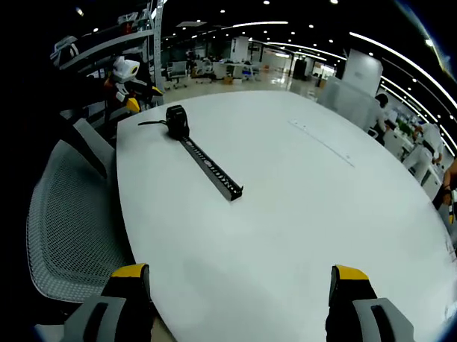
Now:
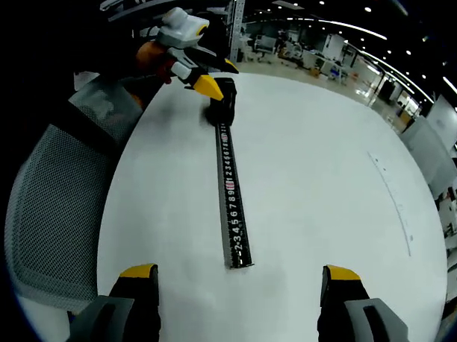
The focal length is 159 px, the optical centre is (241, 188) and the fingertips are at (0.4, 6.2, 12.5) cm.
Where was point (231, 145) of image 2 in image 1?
[199, 148]
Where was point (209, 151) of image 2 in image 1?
[185, 159]
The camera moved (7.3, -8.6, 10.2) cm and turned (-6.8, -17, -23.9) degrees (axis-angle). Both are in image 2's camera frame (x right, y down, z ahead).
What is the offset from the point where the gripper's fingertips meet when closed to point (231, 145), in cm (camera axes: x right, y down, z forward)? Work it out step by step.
Match in image 1: (199, 148)
Lens distortion: small
Corrected for the turn = (199, 148) rotated by (6.8, 17, 23.9) degrees = (269, 124)
Parallax in x = 269 − 231 = 38 px
Pixels from centre = 269 − 241 = 28 px
Depth = (focal length × move right − pixels from centre × move ahead) / parallax = (159 × 7.3 − 28 × 10.2) / 38 = (1160.7 − 285.6) / 38 = 875.1 / 38 = 23.0 cm
Right of the camera ≈ -1.5 cm
Down from the camera ≈ -6.4 cm
Offset = (right, down, depth) − fingertips = (-1.5, -6.4, 23.0) − (0.4, 6.2, 12.5) = (-1.9, -12.6, 10.5) cm
Between the fingers? no
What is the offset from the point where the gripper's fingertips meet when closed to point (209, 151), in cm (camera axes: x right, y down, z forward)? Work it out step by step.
Match in image 1: (185, 159)
Lens distortion: small
Corrected for the turn = (185, 159) rotated by (6.8, 17, 23.9) degrees = (252, 131)
Parallax in x = 252 − 209 = 43 px
Pixels from centre = 252 − 241 = 11 px
Depth = (focal length × move right − pixels from centre × move ahead) / parallax = (159 × 7.3 − 11 × 10.2) / 43 = (1160.7 − 112.2) / 43 = 1048.5 / 43 = 24.4 cm
Right of the camera ≈ -5.1 cm
Down from the camera ≈ -5.9 cm
Offset = (right, down, depth) − fingertips = (-5.1, -5.9, 24.4) − (0.4, 6.2, 12.5) = (-5.5, -12.1, 11.9) cm
Between the fingers? no
